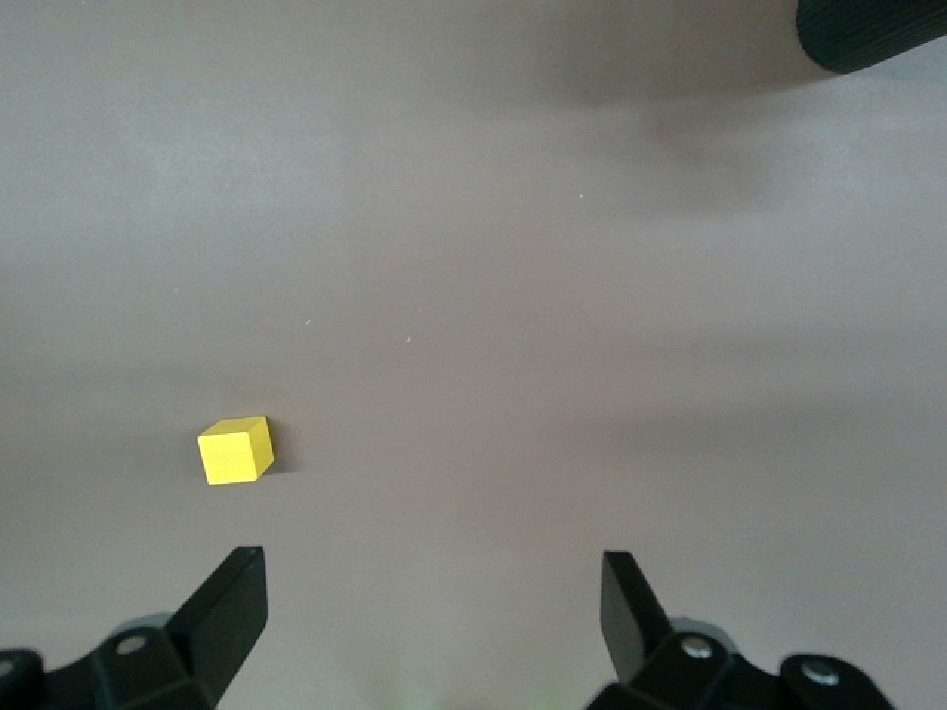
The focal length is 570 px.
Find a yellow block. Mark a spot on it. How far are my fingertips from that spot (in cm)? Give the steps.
Where the fingertips would meet: at (439, 565), depth ≈ 16.4 cm
Yellow block: at (234, 451), depth ≈ 53.3 cm
Forward = object depth - fingertip depth = 53.3 - 16.4 = 36.9 cm
Right of the fingertips ≈ -21.6 cm
Down from the fingertips ≈ 2.9 cm
Straight-line distance = √(forward² + right² + down²) = √(36.9² + (-21.6)² + 2.9²) = 42.9 cm
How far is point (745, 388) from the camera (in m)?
0.562
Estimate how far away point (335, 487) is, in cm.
59.5
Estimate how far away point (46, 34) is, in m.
0.499
